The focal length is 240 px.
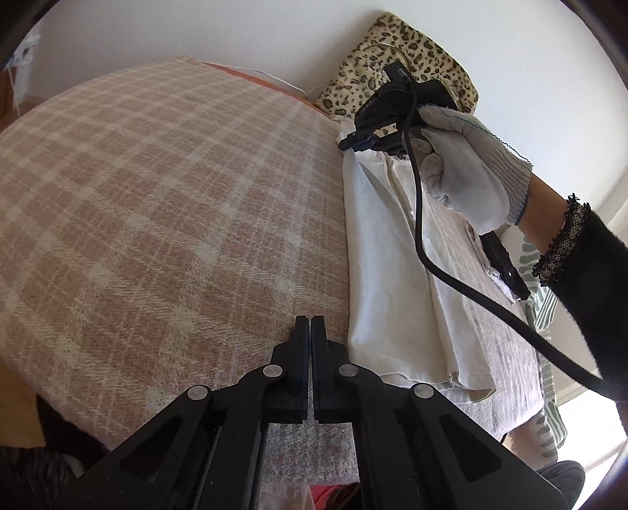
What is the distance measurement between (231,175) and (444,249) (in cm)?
29.9

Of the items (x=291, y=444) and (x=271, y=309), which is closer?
(x=291, y=444)

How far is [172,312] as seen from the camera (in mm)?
96

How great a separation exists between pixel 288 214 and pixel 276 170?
59mm

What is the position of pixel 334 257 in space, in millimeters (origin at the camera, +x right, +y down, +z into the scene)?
(19, -2, 179)

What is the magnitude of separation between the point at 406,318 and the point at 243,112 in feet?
1.01

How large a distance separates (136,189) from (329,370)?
14.9cm

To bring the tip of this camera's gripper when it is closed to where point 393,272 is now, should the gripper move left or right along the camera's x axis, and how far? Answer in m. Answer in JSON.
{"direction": "right", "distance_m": 0.074}

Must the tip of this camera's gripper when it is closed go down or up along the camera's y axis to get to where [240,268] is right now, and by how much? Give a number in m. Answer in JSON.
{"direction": "up", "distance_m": 0.030}

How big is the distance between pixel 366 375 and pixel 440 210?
1.747 ft

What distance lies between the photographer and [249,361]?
0.337ft

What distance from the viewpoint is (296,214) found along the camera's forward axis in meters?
0.19

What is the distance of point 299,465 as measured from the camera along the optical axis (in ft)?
0.27

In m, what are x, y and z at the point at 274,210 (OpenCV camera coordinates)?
(-0.026, -0.037, 0.174)

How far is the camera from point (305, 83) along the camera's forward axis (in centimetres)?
49.5

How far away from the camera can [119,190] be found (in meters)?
0.11

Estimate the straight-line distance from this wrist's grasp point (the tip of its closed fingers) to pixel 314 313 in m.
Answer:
0.01

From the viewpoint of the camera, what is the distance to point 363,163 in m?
0.32

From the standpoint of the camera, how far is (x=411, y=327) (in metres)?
0.18

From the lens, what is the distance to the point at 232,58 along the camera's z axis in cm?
44.8

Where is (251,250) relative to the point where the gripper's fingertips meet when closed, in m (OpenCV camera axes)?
(-0.034, -0.041, 0.011)

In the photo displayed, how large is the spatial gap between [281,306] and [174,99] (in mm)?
279

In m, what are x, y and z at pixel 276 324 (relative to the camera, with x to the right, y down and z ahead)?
(-0.017, 0.033, 0.122)

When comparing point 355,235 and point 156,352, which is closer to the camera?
point 156,352

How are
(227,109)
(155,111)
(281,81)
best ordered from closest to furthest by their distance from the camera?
(155,111) → (227,109) → (281,81)

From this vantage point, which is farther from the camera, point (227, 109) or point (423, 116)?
point (227, 109)

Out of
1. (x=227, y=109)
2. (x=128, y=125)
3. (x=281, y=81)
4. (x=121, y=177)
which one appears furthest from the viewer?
(x=281, y=81)
